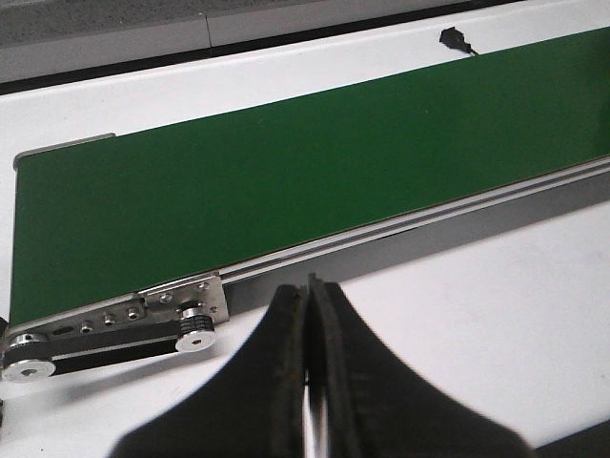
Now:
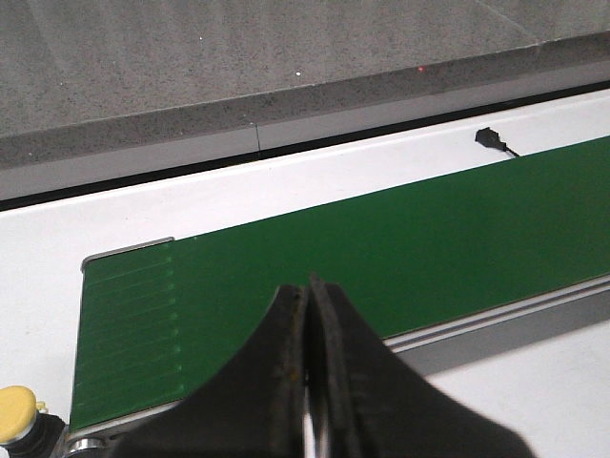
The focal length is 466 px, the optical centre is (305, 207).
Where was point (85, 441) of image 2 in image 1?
[26, 335]
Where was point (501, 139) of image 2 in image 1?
[466, 40]
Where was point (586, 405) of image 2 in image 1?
[527, 295]
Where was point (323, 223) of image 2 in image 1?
[278, 120]
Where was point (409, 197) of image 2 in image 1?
[368, 95]
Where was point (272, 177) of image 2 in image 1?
[224, 77]
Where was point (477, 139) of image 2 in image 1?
[441, 40]
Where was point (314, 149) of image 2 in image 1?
[269, 47]
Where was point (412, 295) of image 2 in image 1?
[366, 191]
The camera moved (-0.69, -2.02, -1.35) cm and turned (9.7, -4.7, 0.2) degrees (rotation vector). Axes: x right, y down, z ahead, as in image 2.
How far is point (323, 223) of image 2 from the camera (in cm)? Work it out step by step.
Match in image 1: (278, 120)
Lens distortion: small
Corrected for the turn = (278, 120) rotated by (-9.7, 4.7, -0.2) degrees = (316, 200)
Parallax in y = 200 − 223 = -23 px
Pixels from centre = 200 − 207 = -7 px
Depth = (focal length × move down − pixels from centre × move ahead) ÷ parallax = (466 × (-2.02) − (-7) × (-1.35)) ÷ (-23) = (-941.32 − 9.45) ÷ (-23) = -950.77 ÷ (-23) = 41.3 cm
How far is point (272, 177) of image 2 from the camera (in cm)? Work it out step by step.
Match in image 1: (224, 77)
Lens distortion: small
Corrected for the turn = (224, 77) rotated by (-9.7, 4.7, -0.2) degrees = (265, 160)
Parallax in y = 160 − 177 = -17 px
Pixels from centre = 160 − 207 = -47 px
Depth = (focal length × move down − pixels from centre × move ahead) ÷ parallax = (466 × (-2.02) − (-47) × (-1.35)) ÷ (-17) = (-941.32 − 63.45) ÷ (-17) = -1004.77 ÷ (-17) = 59.1 cm
